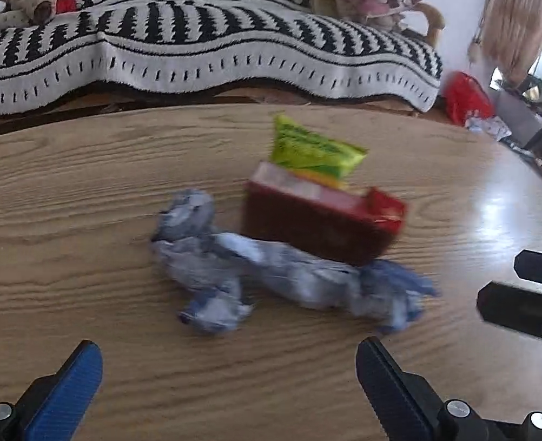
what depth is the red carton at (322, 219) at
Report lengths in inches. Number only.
7.1
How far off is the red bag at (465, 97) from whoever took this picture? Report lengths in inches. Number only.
72.7
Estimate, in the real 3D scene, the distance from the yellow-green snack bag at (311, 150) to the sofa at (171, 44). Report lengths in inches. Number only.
24.9
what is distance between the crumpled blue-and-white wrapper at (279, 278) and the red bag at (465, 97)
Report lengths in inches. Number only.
90.5
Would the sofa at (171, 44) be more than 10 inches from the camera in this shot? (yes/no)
Yes.
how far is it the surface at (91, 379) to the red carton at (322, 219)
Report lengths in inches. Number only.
5.4
